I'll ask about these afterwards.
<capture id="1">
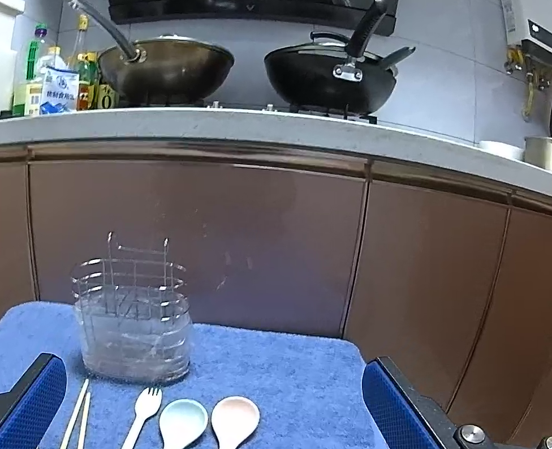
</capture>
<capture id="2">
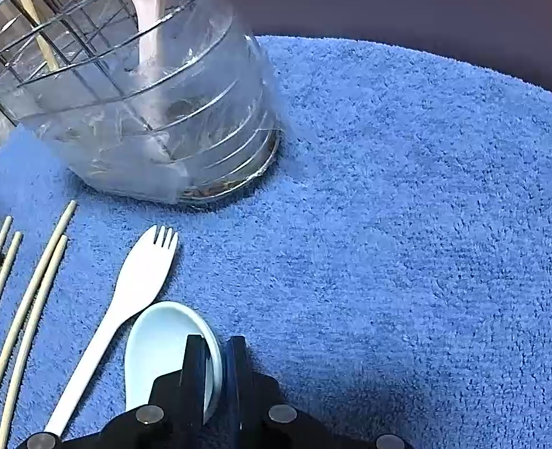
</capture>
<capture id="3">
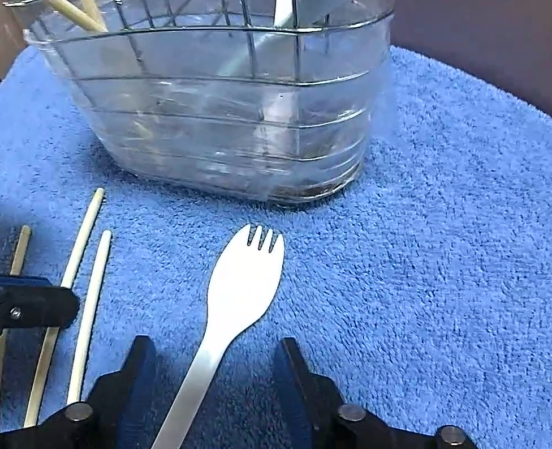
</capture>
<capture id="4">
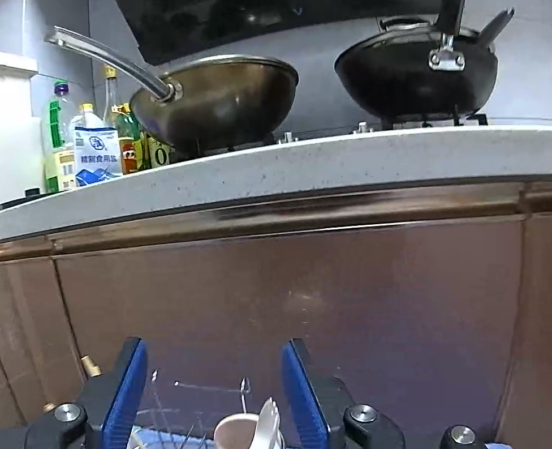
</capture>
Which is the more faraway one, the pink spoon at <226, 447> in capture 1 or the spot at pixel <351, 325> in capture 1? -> the spot at pixel <351, 325> in capture 1
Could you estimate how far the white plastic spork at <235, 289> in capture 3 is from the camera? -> 140 mm
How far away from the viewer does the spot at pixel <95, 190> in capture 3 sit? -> 175 mm
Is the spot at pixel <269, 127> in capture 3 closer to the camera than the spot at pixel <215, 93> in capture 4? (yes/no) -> yes
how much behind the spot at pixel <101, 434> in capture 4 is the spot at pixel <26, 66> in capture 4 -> 520 mm
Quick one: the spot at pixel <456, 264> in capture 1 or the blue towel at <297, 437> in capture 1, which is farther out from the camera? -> the spot at pixel <456, 264> in capture 1
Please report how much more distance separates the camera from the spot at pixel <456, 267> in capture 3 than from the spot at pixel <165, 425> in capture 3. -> 35 mm
